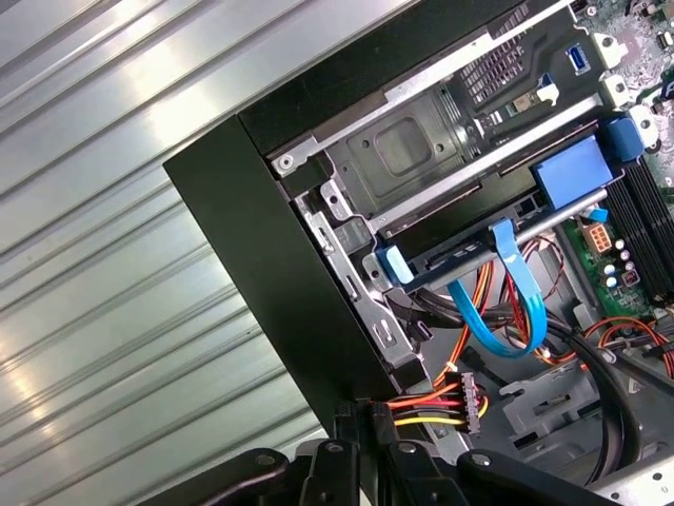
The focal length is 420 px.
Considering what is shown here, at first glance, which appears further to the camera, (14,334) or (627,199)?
(14,334)

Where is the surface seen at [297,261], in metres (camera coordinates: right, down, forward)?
(-0.016, 0.001, 0.164)

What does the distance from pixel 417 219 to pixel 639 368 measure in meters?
0.22

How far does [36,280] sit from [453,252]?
1.154 feet

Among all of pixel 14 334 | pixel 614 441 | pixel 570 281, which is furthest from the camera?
pixel 14 334

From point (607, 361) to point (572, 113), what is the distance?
0.666ft

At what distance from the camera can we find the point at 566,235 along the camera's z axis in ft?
1.05

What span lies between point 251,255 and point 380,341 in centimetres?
6.3

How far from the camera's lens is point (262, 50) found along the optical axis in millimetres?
319

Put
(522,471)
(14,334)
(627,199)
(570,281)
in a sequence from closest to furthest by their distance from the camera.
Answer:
(522,471)
(627,199)
(570,281)
(14,334)

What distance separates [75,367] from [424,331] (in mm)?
305

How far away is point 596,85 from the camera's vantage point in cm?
17.0

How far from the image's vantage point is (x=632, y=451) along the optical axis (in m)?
0.22

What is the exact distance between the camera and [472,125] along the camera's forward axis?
316 mm

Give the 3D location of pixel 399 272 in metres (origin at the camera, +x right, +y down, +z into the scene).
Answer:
(0.026, 0.006, 0.173)

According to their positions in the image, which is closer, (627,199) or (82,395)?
(627,199)

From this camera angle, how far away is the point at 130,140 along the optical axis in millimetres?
333

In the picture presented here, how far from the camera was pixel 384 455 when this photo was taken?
4.24 inches

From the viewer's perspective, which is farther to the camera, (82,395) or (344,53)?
(82,395)

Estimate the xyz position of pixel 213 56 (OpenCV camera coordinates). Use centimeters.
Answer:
(-9.6, -15.7, 32.1)

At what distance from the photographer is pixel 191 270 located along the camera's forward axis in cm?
34.7

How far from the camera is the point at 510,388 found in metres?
0.29

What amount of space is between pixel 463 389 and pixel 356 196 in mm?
188
